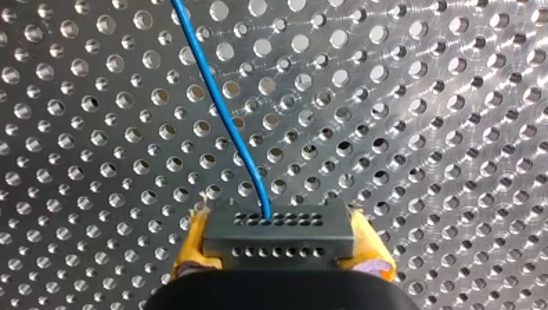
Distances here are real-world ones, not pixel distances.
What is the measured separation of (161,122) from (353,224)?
0.146 m

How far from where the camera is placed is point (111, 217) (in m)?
0.261

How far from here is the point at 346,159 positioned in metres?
0.242

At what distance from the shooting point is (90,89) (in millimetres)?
232

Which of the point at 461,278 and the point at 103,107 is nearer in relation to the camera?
the point at 103,107

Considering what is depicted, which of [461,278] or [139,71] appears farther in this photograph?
[461,278]

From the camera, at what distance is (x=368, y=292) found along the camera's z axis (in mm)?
78

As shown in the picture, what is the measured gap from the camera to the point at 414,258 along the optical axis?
10.41 inches

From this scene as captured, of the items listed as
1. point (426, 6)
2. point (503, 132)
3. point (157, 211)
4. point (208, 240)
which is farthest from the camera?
point (157, 211)

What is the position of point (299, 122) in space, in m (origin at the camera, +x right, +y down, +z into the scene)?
(0.014, -0.018, 0.235)

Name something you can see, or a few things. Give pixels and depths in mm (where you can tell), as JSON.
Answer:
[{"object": "table", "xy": [425, 96], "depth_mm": 228}, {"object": "connector", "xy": [278, 224], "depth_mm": 120}, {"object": "blue cable", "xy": [215, 96]}]

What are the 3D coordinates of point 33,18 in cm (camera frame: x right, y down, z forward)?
(-12.6, -7.1, 22.1)

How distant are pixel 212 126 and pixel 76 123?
0.258 feet

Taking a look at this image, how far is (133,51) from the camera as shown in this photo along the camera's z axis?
225mm

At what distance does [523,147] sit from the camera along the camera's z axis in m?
0.236

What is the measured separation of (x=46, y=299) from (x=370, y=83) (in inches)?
10.23

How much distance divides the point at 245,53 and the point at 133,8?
6.1 centimetres

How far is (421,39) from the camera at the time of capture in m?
0.218
